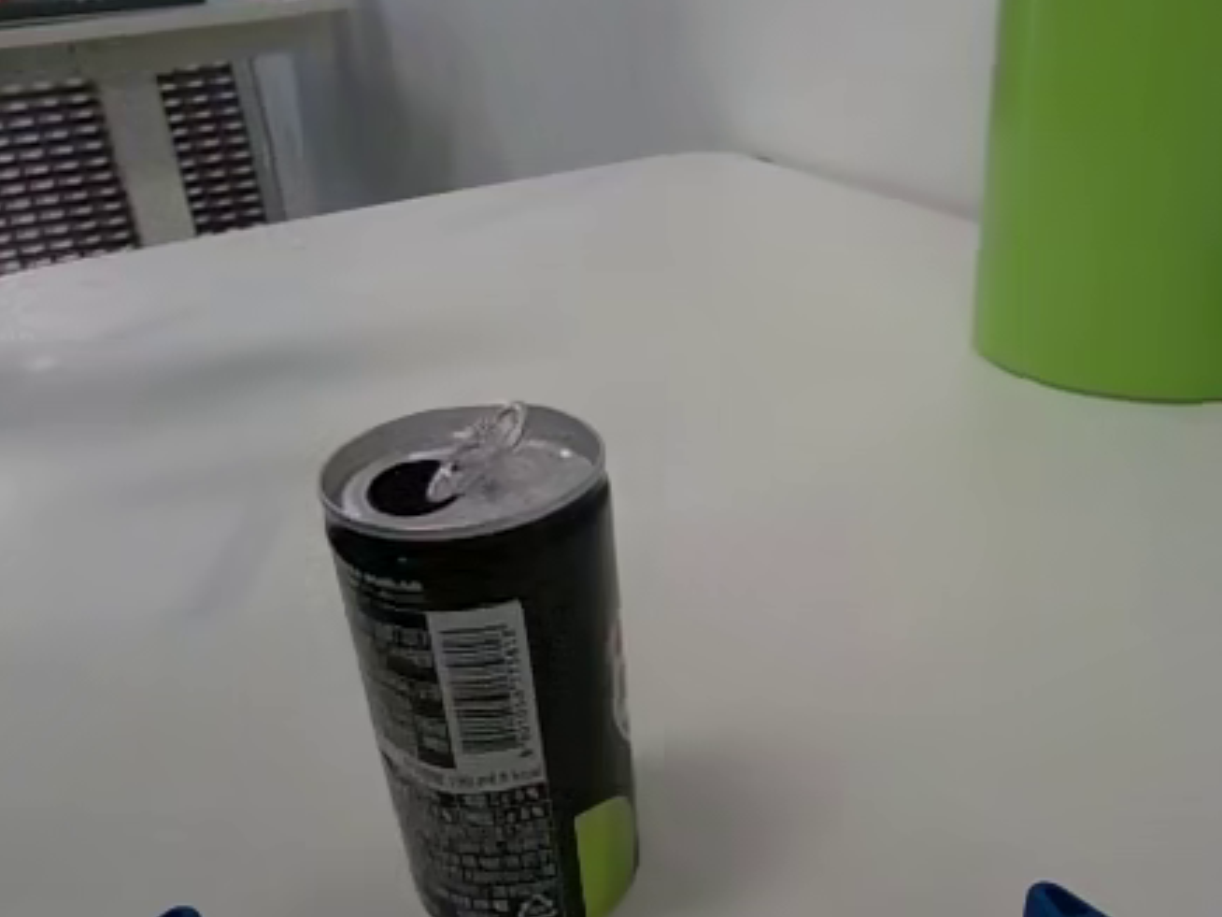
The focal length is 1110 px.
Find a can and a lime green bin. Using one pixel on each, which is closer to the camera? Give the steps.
Can: pixel (480, 598), depth: about 18.5 cm
Lime green bin: pixel (1139, 138), depth: about 40.2 cm
Comparison: 18.5 < 40.2
Closer: can
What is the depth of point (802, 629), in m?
0.329
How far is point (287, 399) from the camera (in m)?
0.518
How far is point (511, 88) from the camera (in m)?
1.317
